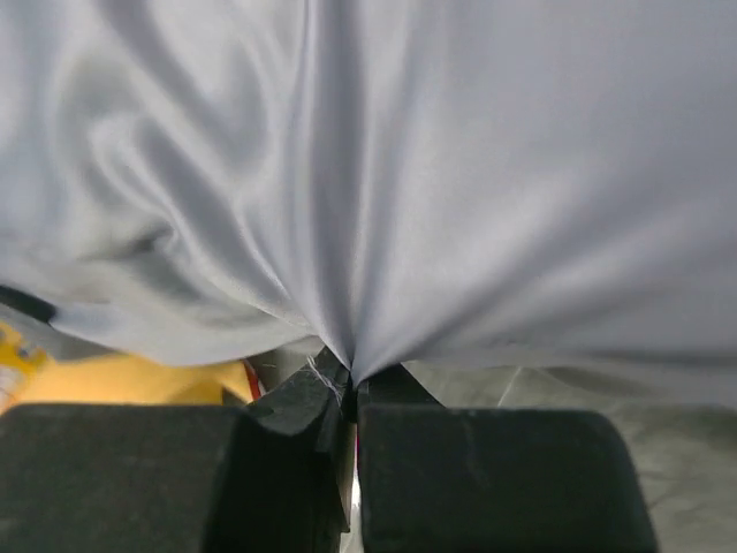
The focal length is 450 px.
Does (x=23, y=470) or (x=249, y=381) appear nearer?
(x=23, y=470)

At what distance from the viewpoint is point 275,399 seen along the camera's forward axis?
0.272 ft

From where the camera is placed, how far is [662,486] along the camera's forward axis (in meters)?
0.269

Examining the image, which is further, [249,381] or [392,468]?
[249,381]

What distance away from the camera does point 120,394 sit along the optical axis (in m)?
0.290

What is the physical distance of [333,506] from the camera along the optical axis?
6.6 centimetres

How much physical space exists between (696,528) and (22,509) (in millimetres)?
338

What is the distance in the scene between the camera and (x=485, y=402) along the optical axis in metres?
0.306

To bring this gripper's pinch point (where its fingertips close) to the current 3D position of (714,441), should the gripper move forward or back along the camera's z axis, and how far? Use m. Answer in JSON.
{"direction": "forward", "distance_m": 0.117}

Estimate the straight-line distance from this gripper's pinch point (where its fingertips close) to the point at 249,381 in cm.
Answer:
20.3

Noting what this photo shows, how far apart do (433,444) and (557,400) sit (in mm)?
295

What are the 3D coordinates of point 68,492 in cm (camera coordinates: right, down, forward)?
(-2.1, 1.5, 3.0)

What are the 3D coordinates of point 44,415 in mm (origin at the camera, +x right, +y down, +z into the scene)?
(-25, 11, 34)

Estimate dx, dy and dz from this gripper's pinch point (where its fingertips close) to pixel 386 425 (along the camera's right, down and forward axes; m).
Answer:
(0.006, -0.007, -0.116)

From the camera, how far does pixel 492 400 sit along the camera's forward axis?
30.5 centimetres

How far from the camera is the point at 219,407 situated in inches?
1.36

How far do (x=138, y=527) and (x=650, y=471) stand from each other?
1.051 ft

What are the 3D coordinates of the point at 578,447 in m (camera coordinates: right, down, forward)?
(0.014, 0.012, 0.032)

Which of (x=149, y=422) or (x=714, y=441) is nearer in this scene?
(x=149, y=422)

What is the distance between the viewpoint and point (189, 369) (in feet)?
1.016

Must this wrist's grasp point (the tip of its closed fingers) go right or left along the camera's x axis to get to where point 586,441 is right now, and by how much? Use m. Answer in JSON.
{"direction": "right", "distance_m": 0.020}

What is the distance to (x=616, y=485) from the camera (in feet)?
0.100

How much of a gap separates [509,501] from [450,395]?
0.968ft
